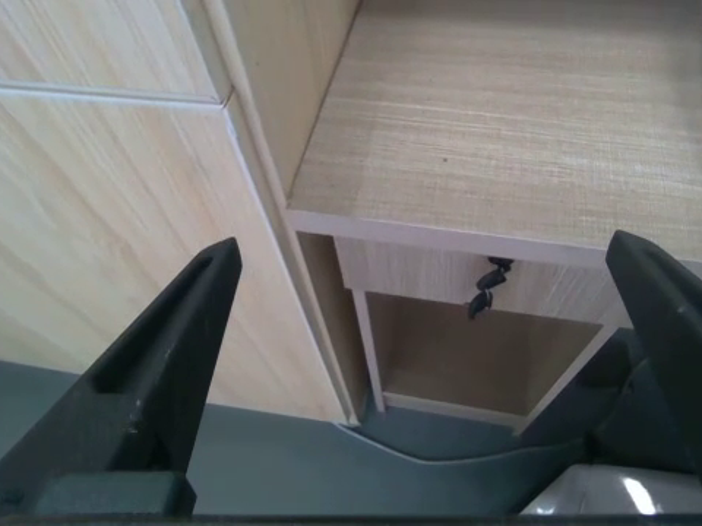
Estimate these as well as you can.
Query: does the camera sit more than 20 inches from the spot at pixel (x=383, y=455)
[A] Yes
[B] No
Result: A
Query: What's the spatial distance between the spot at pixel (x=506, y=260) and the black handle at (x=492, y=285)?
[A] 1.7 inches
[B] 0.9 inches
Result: B
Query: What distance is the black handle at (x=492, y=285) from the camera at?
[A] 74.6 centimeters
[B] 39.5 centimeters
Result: B
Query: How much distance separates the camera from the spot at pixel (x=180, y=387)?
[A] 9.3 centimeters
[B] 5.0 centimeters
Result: A
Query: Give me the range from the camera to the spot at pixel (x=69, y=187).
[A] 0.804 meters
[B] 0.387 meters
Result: B
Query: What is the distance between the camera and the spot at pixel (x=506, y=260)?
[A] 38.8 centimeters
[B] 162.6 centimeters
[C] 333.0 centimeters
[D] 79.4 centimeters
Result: A
